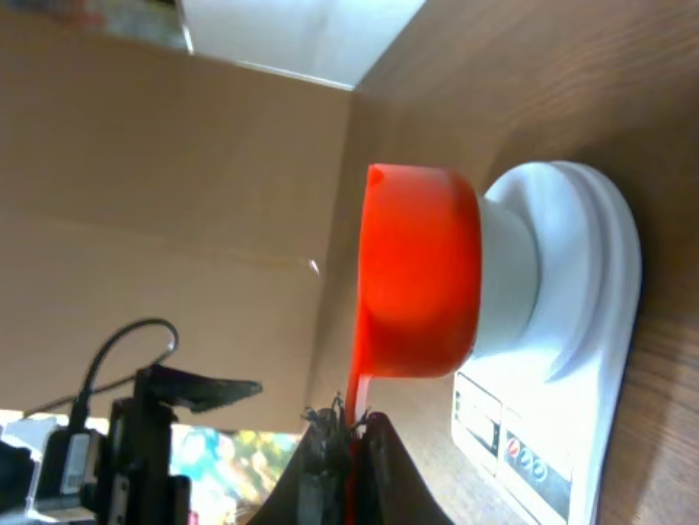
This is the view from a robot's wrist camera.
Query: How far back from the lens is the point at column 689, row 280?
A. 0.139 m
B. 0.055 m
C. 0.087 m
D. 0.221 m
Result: D. 0.221 m
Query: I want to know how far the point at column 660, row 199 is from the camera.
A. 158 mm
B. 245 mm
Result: B. 245 mm
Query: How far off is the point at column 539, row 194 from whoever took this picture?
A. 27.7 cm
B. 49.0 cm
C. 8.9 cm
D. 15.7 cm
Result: A. 27.7 cm
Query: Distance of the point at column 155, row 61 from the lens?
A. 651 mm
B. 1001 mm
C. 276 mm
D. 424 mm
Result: B. 1001 mm
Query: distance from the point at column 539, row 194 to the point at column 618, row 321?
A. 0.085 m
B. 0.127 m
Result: A. 0.085 m
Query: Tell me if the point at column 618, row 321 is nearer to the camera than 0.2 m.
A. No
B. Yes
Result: A. No
